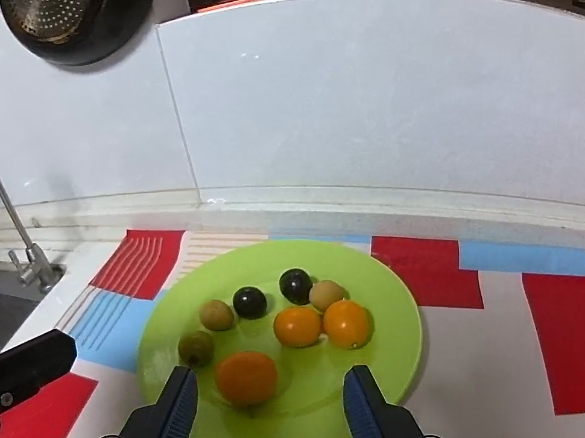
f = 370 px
Would pushing the green fruit located at (196, 348) toward the large orange located at (347, 326) send it rightward in this image?
Answer:
yes
If the green fruit located at (196, 348) stays put and the large orange located at (347, 326) is nudged so they touch, which way is the large orange located at (347, 326) nudged, right or left, as the camera sees it?
Answer:
left
